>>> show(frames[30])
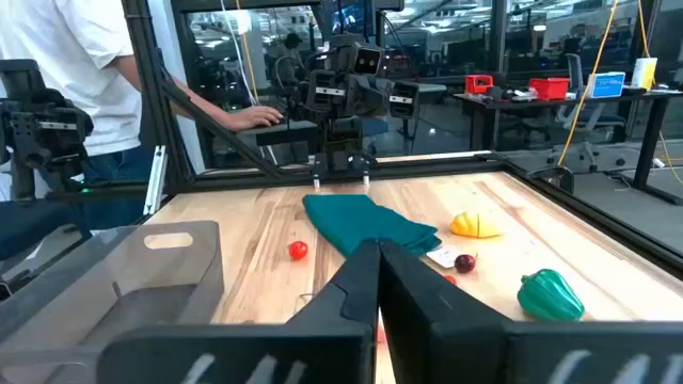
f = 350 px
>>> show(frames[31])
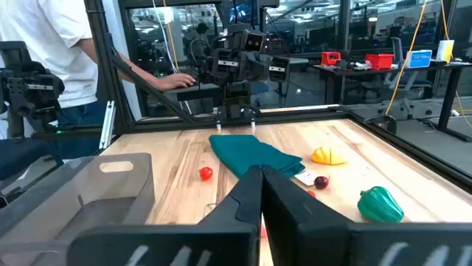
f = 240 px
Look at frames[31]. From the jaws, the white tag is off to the right as seen in the photo.
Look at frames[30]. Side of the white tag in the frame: right.
